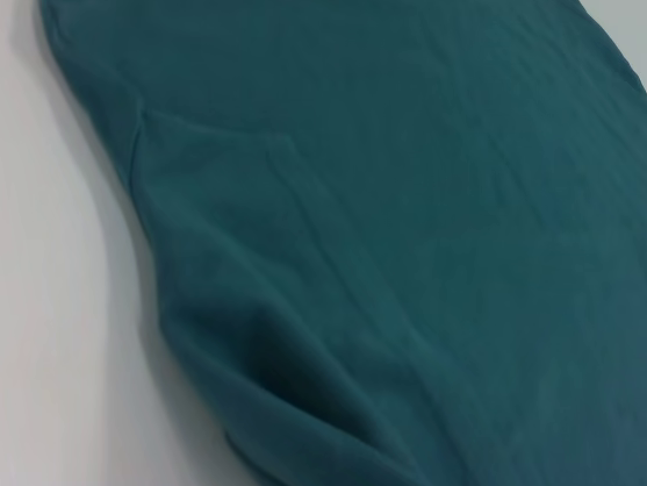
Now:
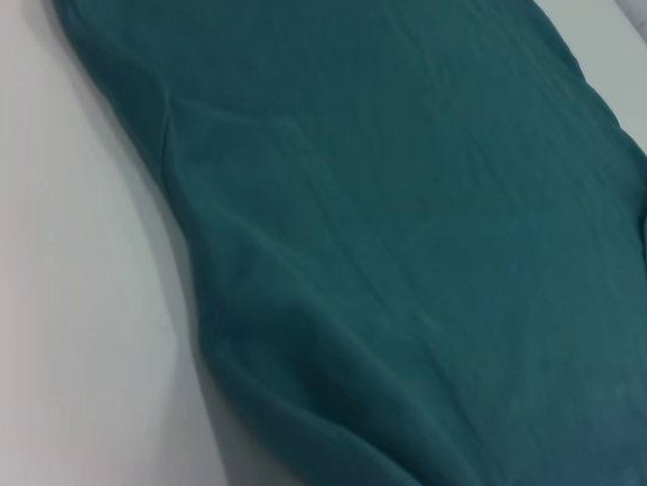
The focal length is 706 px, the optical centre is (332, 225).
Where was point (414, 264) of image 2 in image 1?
[475, 331]
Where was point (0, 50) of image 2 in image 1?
[45, 152]
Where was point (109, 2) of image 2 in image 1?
[151, 87]
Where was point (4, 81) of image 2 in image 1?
[49, 185]
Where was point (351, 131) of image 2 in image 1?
[402, 190]
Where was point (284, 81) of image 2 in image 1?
[330, 145]
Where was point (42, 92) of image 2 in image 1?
[87, 191]
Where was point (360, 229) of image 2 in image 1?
[416, 298]
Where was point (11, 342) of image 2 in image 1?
[60, 468]
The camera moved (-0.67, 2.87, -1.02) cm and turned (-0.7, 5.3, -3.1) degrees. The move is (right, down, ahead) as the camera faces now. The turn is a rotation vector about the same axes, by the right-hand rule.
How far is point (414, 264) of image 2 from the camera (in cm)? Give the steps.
Same point in image 1: (475, 331)
Lens distortion: small
Corrected for the turn = (475, 331) rotated by (0.7, -5.3, 3.1) degrees = (402, 326)
Parallax in y = 326 - 264 = 62 px
Pixels from centre = 326 - 225 = 101 px
Depth = (focal length * move down - pixels from centre * move ahead) / parallax = (706 * 2.87 - 101 * (-1.02)) / 62 = (2026.22 - (-103.02)) / 62 = 2129.24 / 62 = 34.3 cm
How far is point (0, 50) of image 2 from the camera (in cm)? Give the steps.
Same point in image 1: (45, 152)
Lens distortion: small
Corrected for the turn = (45, 152) rotated by (0.7, -5.3, 3.1) degrees = (-30, 122)
Parallax in y = 122 - 50 = 72 px
Pixels from centre = 122 - 225 = -103 px
Depth = (focal length * move down - pixels from centre * move ahead) / parallax = (706 * 2.87 - (-103) * (-1.02)) / 72 = (2026.22 - 105.06) / 72 = 1921.16 / 72 = 26.7 cm
